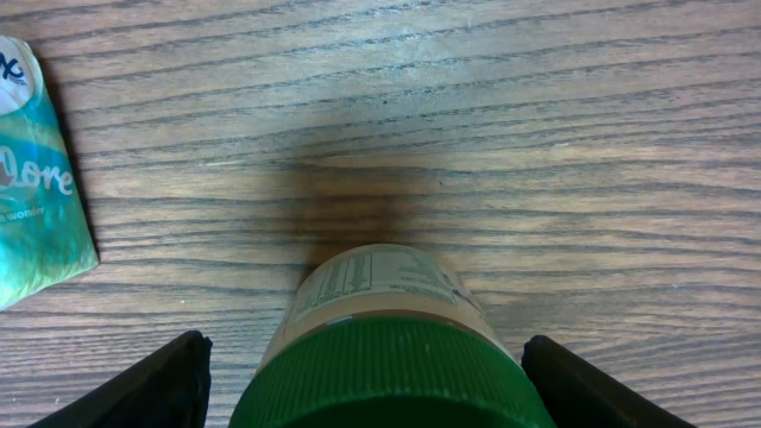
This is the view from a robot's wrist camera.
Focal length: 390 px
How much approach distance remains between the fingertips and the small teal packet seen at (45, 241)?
2.6 cm.
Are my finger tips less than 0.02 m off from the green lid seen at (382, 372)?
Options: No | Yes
No
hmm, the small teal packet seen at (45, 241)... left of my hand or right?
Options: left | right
left
